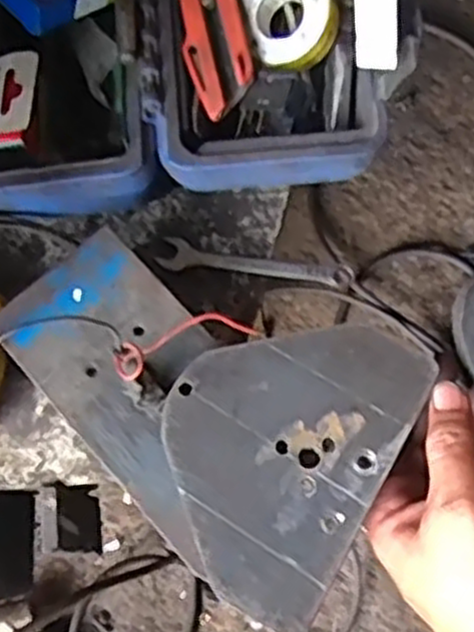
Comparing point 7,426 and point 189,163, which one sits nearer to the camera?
point 189,163

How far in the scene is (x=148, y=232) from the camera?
1.528 ft

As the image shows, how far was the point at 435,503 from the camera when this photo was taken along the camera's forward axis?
34.0 cm

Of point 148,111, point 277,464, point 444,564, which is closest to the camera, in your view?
point 444,564

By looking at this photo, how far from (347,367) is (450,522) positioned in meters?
0.086

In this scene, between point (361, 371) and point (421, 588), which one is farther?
point (361, 371)

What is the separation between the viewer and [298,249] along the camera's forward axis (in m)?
0.780

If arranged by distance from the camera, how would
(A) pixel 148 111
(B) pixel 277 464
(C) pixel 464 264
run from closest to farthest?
(B) pixel 277 464 < (A) pixel 148 111 < (C) pixel 464 264

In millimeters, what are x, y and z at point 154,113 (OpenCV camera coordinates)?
(-42, -103, 406)

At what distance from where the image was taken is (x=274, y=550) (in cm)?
35.8

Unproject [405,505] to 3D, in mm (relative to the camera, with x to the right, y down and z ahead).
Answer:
(77, 86, 366)

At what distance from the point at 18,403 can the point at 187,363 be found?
0.361 ft

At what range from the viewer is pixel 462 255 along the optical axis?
766 mm

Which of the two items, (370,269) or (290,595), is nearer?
(290,595)

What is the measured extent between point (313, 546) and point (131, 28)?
10.68 inches

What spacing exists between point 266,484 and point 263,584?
4.3 centimetres

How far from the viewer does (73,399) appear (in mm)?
392

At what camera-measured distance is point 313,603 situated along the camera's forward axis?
0.352 metres

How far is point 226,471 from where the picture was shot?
0.369 m

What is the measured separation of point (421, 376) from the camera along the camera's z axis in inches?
14.88

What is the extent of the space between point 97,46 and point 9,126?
7.0 cm

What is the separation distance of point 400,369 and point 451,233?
0.432 metres

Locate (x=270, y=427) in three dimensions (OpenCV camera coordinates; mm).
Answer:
(16, 52, 373)
